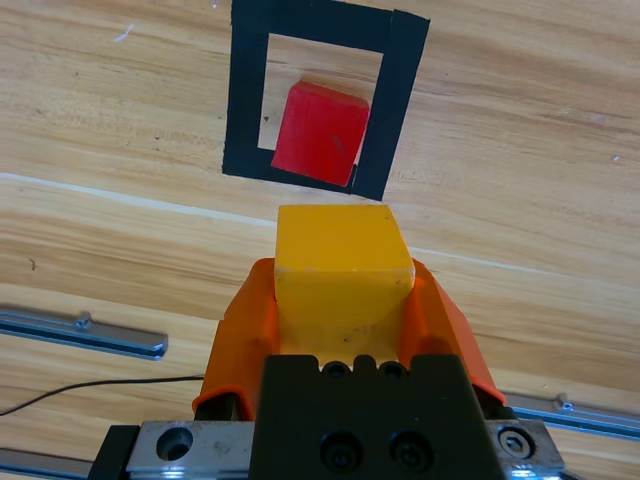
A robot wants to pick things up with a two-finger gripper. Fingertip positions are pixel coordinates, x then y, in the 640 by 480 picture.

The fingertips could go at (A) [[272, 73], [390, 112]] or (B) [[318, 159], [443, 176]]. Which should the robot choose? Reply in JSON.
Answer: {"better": "A", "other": "finger_hits_object"}

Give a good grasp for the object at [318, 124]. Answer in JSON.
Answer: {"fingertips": [[267, 112], [376, 143]]}

